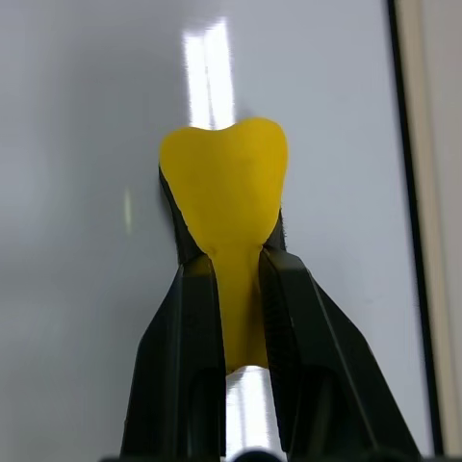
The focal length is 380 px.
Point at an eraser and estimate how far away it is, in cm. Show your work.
Pixel: (223, 206)
Edges: (220, 130), (253, 361)
Apparent size = √((253 − 220)² + (361 − 130)²) = 233 px
Real size ≈ 6.1 cm
Distance = focal length × real size ÷ apparent size = 380 × 6.1 ÷ 233 = 9.9 cm
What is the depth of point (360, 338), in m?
0.068
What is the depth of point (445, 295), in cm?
12.6
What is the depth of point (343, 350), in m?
0.064
